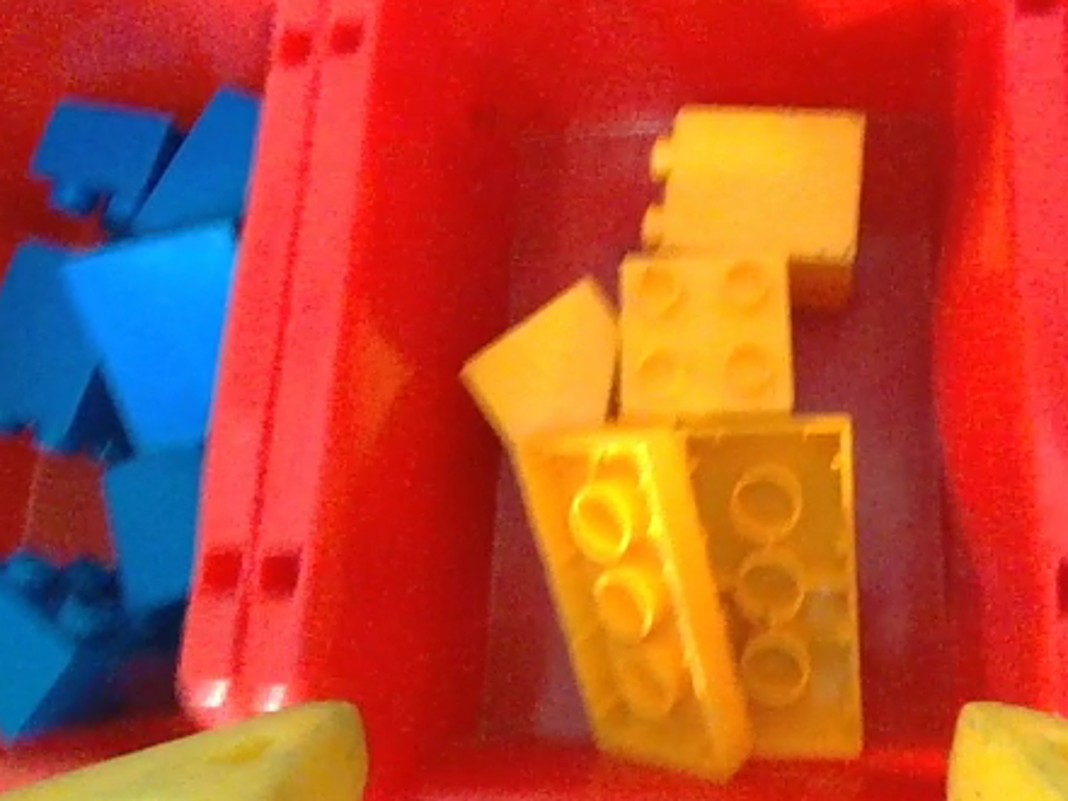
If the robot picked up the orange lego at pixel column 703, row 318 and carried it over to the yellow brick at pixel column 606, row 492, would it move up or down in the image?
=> down
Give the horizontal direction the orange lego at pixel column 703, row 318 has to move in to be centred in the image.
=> left
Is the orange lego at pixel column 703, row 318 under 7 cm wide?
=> yes
